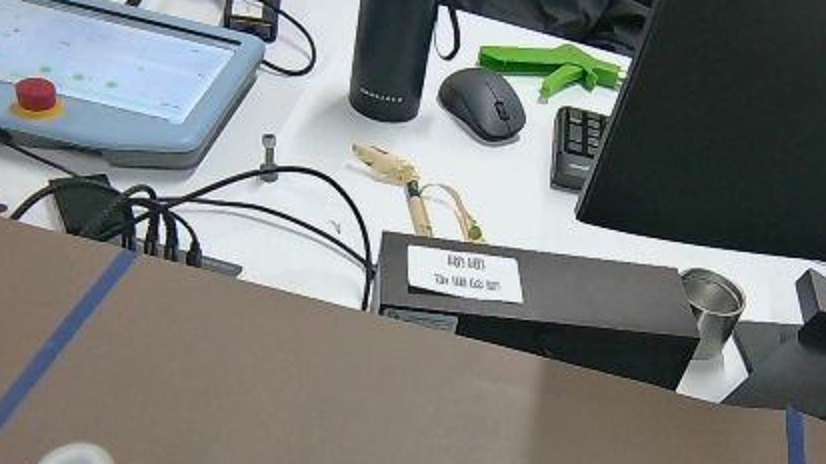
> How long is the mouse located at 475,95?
around 9.3 cm
